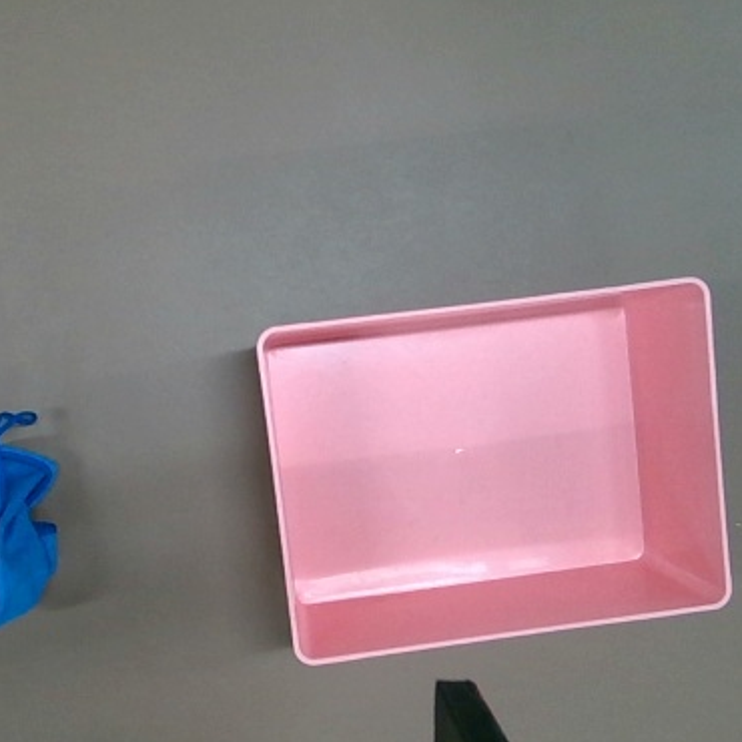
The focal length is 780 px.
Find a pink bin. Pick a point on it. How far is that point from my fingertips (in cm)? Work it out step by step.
Where the fingertips would meet: at (206, 696), depth ≈ 16.4 cm
Pink bin: at (500, 470), depth ≈ 64.1 cm
Forward = object depth - fingertip depth = 64.1 - 16.4 = 47.7 cm
Right of the fingertips ≈ 21.1 cm
Down from the fingertips ≈ -1.3 cm
Total distance = √(forward² + right² + down²) = √(47.7² + 21.1² + (-1.3)²) = 52.2 cm
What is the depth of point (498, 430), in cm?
63.8
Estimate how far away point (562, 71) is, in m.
0.618
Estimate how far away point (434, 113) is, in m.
0.618
